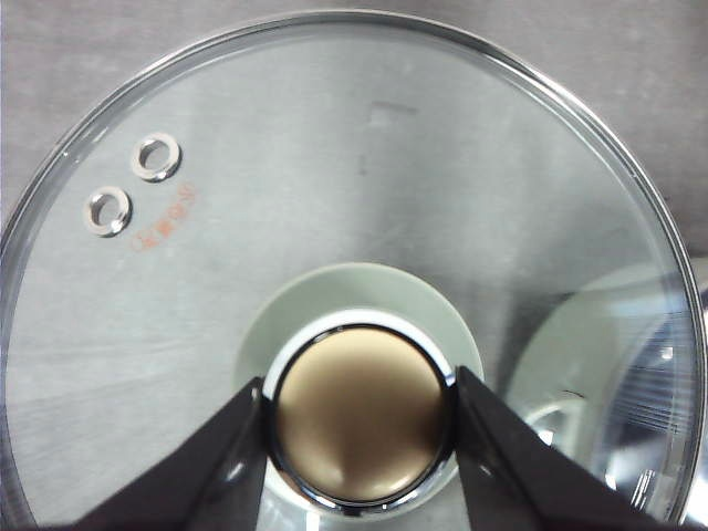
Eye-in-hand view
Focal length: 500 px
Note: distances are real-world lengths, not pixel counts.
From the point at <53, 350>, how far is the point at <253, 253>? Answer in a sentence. The point at <253, 253> lies at a distance from the point at <53, 350> of about 16.5 cm.
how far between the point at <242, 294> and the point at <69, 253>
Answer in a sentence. Between the point at <242, 294> and the point at <69, 253>, the distance is 12.8 cm.
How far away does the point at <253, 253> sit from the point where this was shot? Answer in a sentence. The camera sees the point at <253, 253> at a depth of 38.9 cm.
